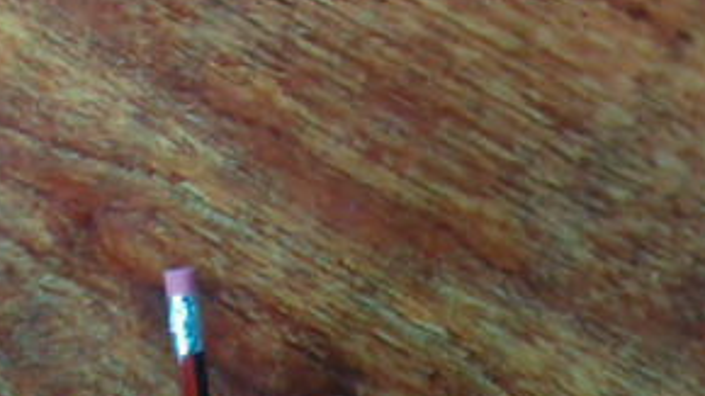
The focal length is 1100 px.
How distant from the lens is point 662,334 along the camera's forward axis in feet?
1.081

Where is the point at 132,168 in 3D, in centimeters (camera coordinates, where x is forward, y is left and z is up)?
(31.7, 6.4, 0.8)

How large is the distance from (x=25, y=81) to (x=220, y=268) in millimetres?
80

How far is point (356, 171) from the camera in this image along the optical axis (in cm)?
32.0

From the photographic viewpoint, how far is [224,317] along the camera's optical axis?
0.319 metres

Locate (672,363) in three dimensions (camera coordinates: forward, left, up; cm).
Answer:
(33.0, -8.9, -4.6)

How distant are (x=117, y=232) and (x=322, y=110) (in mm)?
70

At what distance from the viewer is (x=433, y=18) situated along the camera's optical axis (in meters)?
0.321

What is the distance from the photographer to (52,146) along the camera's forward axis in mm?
314

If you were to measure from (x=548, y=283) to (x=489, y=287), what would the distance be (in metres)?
0.016

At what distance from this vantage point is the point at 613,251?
327 mm

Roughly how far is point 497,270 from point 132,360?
0.356 ft

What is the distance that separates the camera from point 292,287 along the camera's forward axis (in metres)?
0.321

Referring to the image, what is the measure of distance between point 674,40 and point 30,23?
18.6cm

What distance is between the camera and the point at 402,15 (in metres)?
0.320

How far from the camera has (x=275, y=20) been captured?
0.318 m

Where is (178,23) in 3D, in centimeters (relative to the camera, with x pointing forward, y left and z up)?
(31.6, 5.0, 5.1)

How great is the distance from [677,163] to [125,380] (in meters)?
0.169
